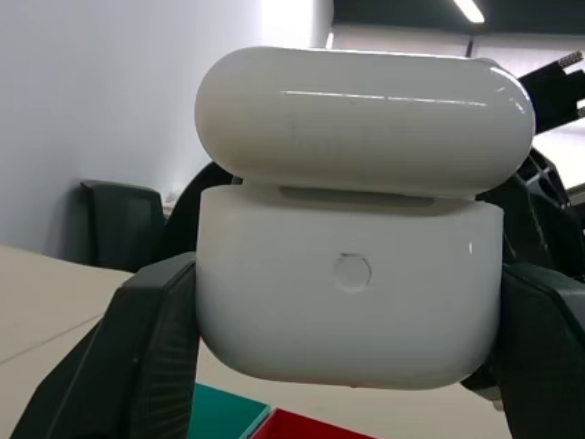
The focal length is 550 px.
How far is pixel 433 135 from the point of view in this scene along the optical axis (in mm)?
77

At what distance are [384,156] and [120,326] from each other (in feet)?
0.14

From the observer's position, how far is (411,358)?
0.08 m

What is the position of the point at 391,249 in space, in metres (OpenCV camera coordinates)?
(0.016, 0.005, 0.086)

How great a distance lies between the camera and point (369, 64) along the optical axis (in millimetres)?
79

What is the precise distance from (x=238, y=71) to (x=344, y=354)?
4.6 cm

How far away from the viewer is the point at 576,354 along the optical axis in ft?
0.22

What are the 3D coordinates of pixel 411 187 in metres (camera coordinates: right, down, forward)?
(0.018, -0.005, 0.084)

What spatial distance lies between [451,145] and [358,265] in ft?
0.08

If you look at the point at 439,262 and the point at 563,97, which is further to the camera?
the point at 563,97

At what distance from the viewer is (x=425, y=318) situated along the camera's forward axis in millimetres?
84

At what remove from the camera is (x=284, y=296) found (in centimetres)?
8.5

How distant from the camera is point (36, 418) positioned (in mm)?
62

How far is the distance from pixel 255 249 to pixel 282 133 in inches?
0.75

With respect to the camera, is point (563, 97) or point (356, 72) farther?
point (563, 97)

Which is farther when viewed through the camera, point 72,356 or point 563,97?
point 563,97

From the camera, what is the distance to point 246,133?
0.08m

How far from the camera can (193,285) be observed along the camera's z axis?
90 mm

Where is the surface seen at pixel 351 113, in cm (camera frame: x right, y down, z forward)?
(0.8, -1.5, 7.8)
